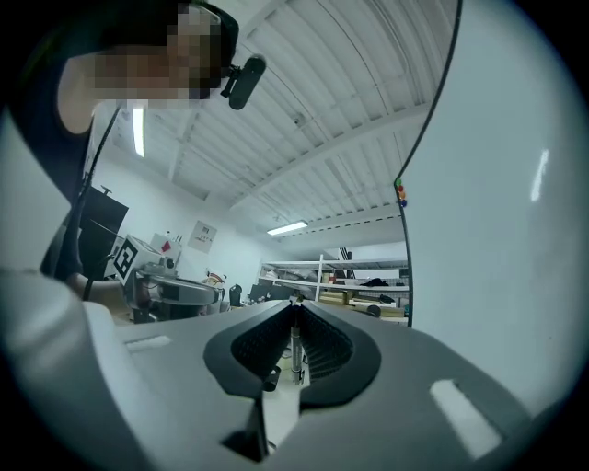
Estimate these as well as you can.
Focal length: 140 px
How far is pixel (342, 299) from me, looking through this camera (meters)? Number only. 1.987
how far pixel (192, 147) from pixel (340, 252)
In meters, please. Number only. 5.004
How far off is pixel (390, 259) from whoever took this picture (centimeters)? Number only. 183.8
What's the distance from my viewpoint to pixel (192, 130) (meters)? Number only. 1.452
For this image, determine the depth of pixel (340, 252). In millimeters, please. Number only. 4888
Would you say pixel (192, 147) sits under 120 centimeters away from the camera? No.
